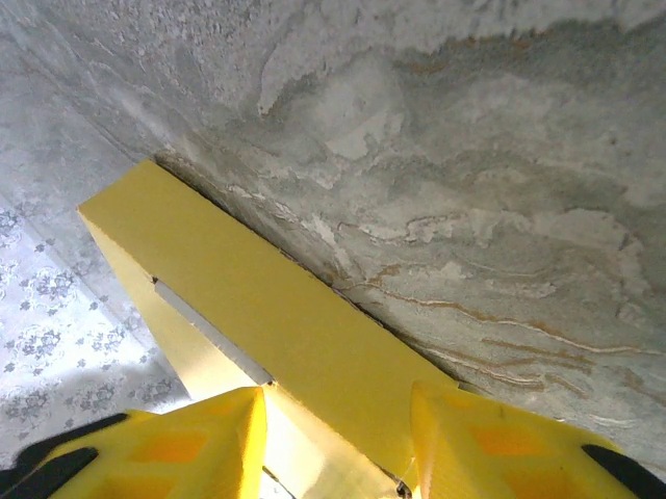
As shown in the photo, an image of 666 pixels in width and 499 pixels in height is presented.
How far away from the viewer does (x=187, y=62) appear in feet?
0.324

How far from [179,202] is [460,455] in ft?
0.380

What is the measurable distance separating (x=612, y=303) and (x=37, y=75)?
0.219 meters

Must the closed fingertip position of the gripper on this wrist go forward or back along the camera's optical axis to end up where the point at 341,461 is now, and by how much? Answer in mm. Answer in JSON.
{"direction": "forward", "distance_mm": 19}

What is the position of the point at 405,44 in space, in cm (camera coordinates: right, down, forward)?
(1.1, -3.1, 6.1)

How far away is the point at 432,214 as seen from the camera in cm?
7.9

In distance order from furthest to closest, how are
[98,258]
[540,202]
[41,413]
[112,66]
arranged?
1. [41,413]
2. [98,258]
3. [112,66]
4. [540,202]

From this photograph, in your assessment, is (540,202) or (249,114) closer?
(540,202)

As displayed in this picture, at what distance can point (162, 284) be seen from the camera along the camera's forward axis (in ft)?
0.404

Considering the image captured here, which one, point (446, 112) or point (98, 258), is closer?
point (446, 112)

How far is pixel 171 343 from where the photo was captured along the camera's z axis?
167 millimetres

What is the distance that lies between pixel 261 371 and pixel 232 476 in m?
0.043

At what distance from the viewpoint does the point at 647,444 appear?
81 millimetres

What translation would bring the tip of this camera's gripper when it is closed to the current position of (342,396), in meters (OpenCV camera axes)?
(0.001, 0.003, 0.013)

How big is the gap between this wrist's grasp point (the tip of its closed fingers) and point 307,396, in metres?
0.015

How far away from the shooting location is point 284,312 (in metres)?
0.119

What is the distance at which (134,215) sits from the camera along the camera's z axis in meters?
0.135

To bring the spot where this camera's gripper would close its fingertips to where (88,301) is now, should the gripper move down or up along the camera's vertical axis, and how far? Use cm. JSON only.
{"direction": "down", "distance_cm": 4.7}

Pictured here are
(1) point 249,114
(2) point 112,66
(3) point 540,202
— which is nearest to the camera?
(3) point 540,202

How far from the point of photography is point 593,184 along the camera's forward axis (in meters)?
0.057

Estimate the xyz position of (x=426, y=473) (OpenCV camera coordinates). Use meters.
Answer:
(0.019, 0.045, 0.082)

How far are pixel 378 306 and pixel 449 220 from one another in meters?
0.043

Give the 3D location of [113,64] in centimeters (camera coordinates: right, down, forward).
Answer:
(-6.7, -5.7, 12.3)

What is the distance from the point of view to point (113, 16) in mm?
106

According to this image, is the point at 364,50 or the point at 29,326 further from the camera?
the point at 29,326

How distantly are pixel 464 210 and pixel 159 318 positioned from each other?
0.401 ft
